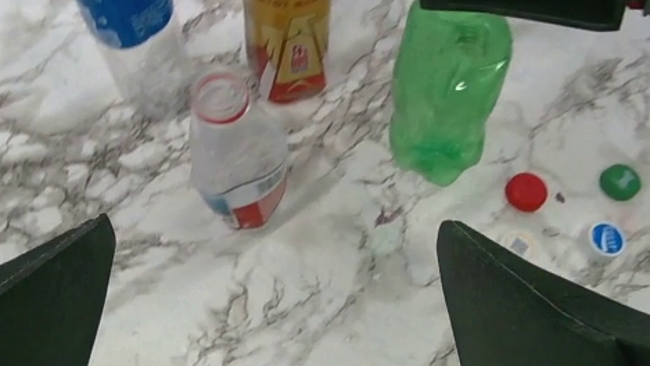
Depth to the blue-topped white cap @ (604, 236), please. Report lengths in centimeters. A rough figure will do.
roughly 42 centimeters
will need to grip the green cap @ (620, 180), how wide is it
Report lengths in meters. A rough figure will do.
roughly 0.03 meters
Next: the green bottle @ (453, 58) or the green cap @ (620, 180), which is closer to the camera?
the green bottle
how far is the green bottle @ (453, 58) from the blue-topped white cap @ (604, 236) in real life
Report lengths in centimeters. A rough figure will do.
roughly 25 centimeters
